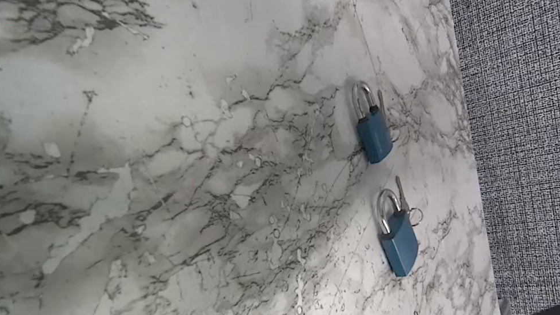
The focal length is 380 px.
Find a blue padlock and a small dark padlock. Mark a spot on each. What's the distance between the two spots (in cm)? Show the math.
Blue padlock: at (371, 126), depth: about 31.6 cm
Small dark padlock: at (398, 235), depth: about 33.2 cm
Difference in the image plane: about 8.9 cm
Depth difference = 33.2 - 31.6 = 1.6 cm
Straight-line distance = sqrt(difference in the image plane^2 + depth difference^2) = sqrt(8.9^2 + 1.6^2) = 9.0 cm
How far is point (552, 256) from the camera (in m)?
0.673
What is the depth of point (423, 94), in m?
0.465
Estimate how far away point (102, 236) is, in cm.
14.7
